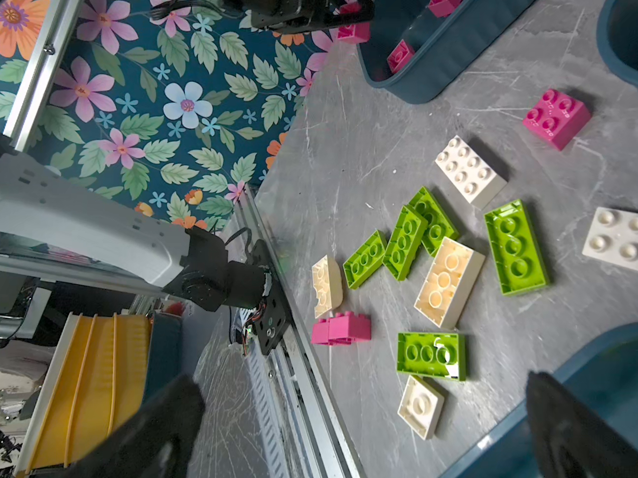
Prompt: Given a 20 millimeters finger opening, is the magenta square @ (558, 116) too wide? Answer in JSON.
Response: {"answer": true}

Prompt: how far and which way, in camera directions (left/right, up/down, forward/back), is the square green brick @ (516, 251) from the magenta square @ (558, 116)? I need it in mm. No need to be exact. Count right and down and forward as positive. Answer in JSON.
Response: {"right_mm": -29, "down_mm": 94, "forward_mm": 5}

